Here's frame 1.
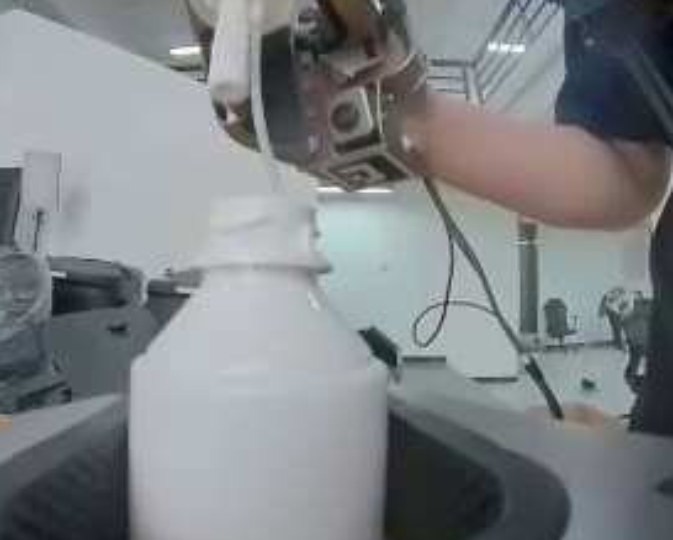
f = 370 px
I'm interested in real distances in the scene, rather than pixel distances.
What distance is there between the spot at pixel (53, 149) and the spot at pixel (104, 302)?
2.16 m
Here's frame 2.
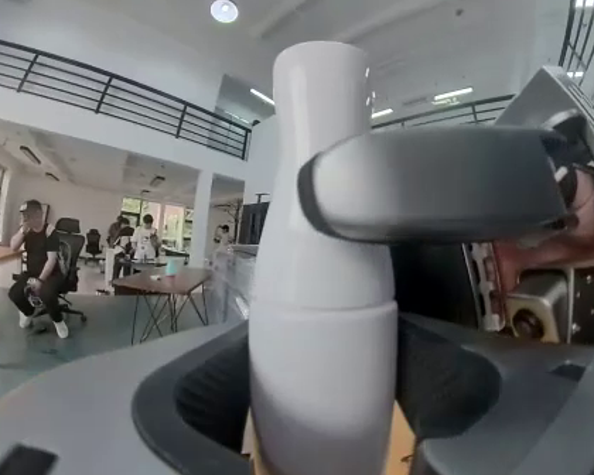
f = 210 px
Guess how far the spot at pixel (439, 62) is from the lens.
4.44 m
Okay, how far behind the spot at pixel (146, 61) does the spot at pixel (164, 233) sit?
6.48 m
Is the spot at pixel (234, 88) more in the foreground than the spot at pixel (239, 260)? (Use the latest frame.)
No
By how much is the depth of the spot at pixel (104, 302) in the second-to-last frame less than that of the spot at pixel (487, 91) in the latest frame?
2.73 m
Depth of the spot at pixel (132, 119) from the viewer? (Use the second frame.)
3.54 m
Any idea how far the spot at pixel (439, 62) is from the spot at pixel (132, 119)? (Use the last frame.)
8.57 m
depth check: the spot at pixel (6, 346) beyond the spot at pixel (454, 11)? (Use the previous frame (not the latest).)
No
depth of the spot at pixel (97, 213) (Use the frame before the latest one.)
2.87 m
